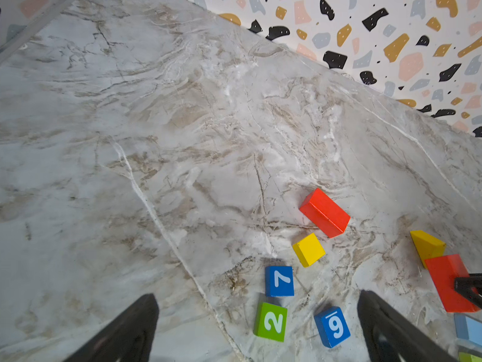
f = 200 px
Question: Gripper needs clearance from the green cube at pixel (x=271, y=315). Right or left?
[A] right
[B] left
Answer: [B] left

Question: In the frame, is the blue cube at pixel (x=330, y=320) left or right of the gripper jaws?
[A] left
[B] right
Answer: [B] right

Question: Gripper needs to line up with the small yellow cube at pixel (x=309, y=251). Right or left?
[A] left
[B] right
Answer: [B] right

